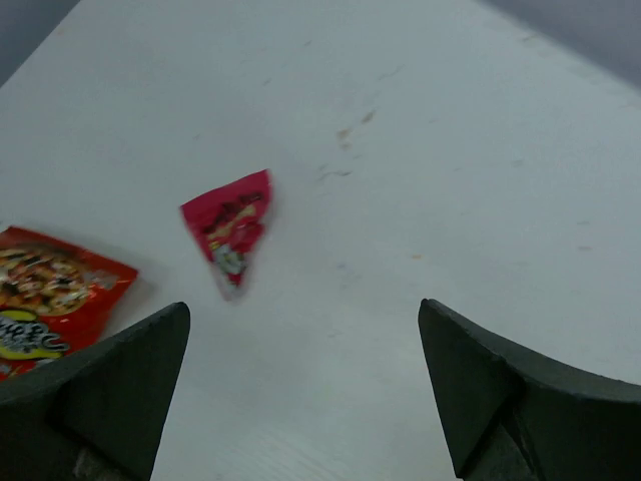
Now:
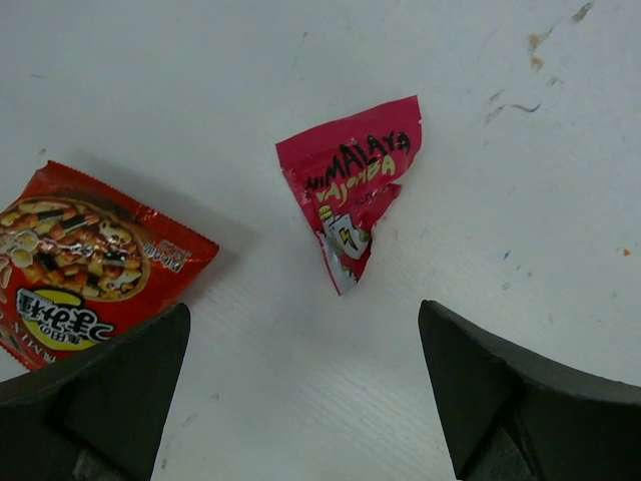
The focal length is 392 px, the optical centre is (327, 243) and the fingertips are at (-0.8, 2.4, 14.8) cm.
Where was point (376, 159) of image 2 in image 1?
[243, 208]
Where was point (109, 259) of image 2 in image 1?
[58, 283]
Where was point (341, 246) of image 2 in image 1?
[224, 266]
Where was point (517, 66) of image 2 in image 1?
[334, 149]
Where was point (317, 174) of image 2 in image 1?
[208, 223]
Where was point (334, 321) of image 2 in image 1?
[224, 320]
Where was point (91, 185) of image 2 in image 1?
[43, 239]
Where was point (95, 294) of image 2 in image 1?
[47, 310]
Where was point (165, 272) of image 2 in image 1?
[100, 290]
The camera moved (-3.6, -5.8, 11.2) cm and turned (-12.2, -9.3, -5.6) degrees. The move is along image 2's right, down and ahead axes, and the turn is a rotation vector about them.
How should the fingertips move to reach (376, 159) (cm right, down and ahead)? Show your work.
In image 1: (243, 208)
Lens distortion: small
Corrected for the turn = (243, 208) rotated by (12.2, 9.3, 5.6) degrees = (314, 117)
Disparity in x = 314 - 376 = -62 px
Pixels from centre = 314 - 327 = -13 px
Depth = (focal length * move right - pixels from centre * move ahead) / disparity = (392 * (-3.6) - (-13) * 11.2) / (-62) = (-1411.2 - (-145.6)) / (-62) = -1265.6 / (-62) = 20.4 cm
Right of the camera = (x - centre x) * depth / focal length = (376 - 327) * 20.4 / 392 = 2.5 cm
Down from the camera = (y - centre y) * depth / focal length = (159 - 243) * 20.4 / 392 = -4.4 cm
Offset = (right, down, depth) - fingertips = (2.5, -4.4, 20.4) - (-0.8, 2.4, 14.8) = (3.3, -6.8, 5.6) cm
Is that point where the fingertips would close? no
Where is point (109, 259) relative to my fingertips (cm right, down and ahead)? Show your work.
In image 1: (58, 283)
Lens distortion: small
Corrected for the turn = (58, 283) rotated by (12.2, 9.3, 5.6) degrees = (143, 178)
Disparity in y = 178 - 259 = -81 px
Pixels from centre = 178 - 243 = -65 px
Depth = (focal length * move down - pixels from centre * move ahead) / disparity = (392 * (-5.8) - (-65) * 11.2) / (-81) = (-2273.6 - (-728)) / (-81) = -1545.6 / (-81) = 19.1 cm
Right of the camera: about -10.8 cm
Down from the camera: about 0.7 cm
Offset = (right, down, depth) - fingertips = (-10.8, 0.7, 19.1) - (-0.8, 2.4, 14.8) = (-10.0, -1.7, 4.3) cm
Is that point where the fingertips would close? no
